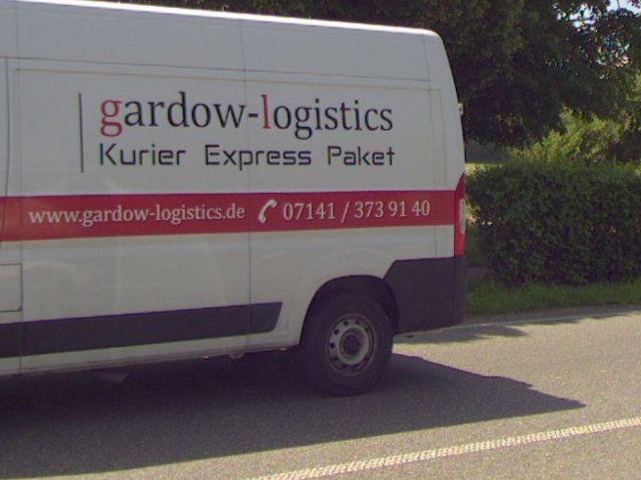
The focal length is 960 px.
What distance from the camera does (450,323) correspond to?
22.6 feet

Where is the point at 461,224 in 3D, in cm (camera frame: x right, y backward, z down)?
(102, -700, -11)

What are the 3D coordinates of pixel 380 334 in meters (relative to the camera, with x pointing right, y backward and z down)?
(0.41, -6.71, 0.62)

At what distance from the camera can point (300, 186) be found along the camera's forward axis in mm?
6270

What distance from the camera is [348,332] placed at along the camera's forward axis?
6.67 meters

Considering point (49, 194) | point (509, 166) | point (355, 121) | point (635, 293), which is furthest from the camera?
point (635, 293)

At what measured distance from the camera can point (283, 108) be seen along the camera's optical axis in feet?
20.4

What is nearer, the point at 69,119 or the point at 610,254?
the point at 69,119

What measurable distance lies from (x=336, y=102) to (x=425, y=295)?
1437 millimetres

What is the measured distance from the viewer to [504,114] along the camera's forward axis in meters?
7.14

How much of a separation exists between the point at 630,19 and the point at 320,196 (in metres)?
19.5

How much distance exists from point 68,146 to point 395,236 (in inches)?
89.0

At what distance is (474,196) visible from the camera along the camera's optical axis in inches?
276

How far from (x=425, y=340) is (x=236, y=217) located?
1.74 meters

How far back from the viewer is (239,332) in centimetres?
612

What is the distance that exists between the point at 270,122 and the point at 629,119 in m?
28.3

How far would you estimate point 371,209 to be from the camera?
6.58 m

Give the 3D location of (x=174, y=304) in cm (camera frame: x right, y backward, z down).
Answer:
(-88, -583, 37)

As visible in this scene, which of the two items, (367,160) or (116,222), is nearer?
(116,222)

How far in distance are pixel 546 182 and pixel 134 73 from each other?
26.3 feet

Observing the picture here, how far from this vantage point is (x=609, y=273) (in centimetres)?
1350

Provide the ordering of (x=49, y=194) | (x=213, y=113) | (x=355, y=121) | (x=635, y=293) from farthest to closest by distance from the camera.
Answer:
1. (x=635, y=293)
2. (x=355, y=121)
3. (x=213, y=113)
4. (x=49, y=194)

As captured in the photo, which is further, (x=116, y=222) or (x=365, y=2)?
(x=365, y=2)
